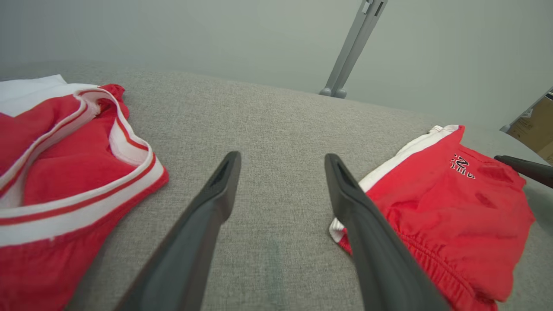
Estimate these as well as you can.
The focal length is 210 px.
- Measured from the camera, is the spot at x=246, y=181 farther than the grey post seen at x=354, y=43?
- Nope.
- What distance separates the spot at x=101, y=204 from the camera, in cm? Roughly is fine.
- Approximately 11 centimeters.
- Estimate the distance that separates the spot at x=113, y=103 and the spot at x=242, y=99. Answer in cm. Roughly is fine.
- Approximately 13 centimeters.
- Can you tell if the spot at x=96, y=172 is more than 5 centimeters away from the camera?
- Yep.
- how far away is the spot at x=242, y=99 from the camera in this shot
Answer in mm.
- Approximately 257 millimeters.
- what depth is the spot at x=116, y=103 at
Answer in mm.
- Approximately 171 millimeters.
